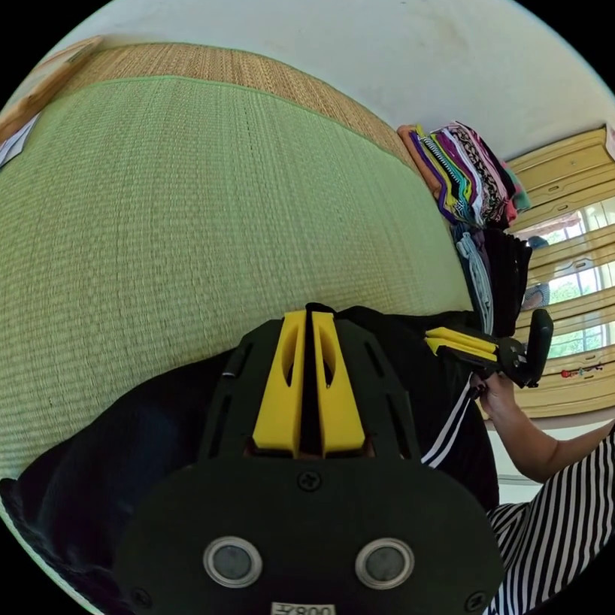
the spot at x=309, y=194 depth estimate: 32.3 cm
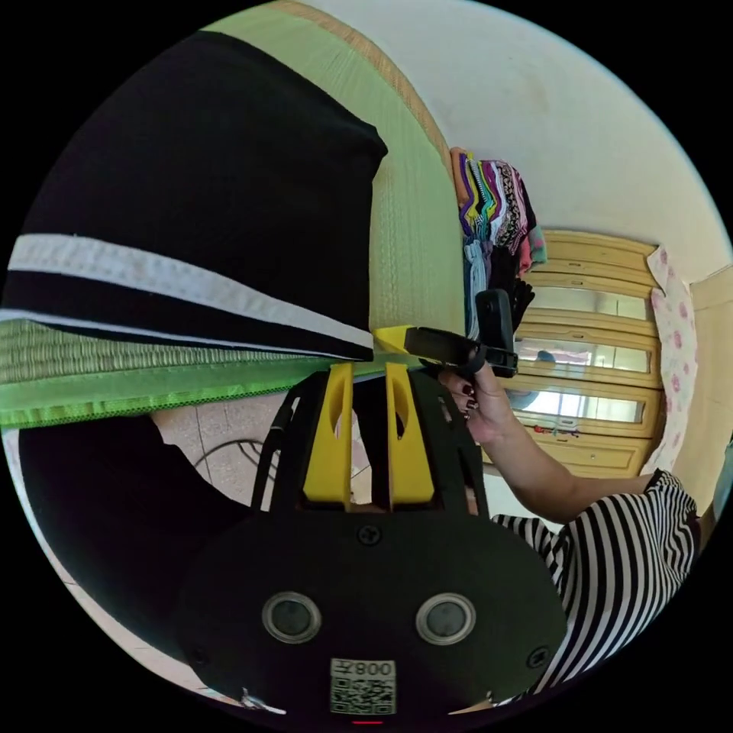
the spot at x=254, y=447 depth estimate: 94.4 cm
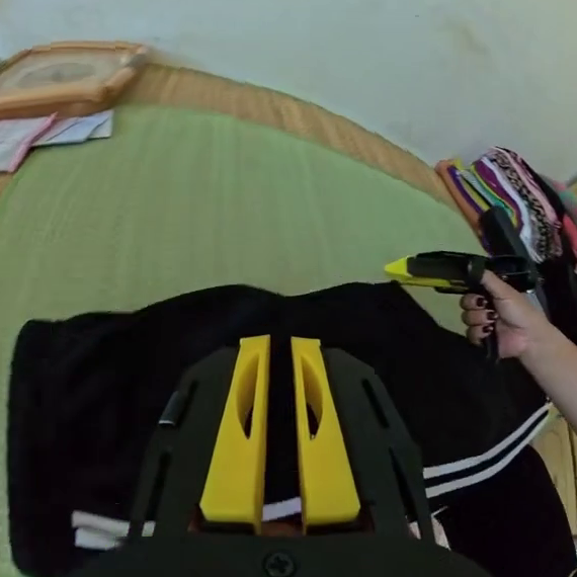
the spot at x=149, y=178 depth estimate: 42.7 cm
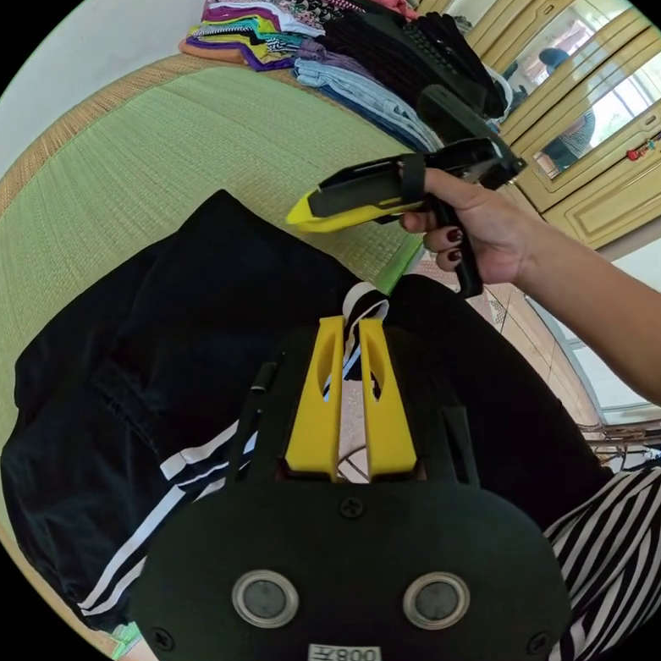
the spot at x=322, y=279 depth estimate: 26.4 cm
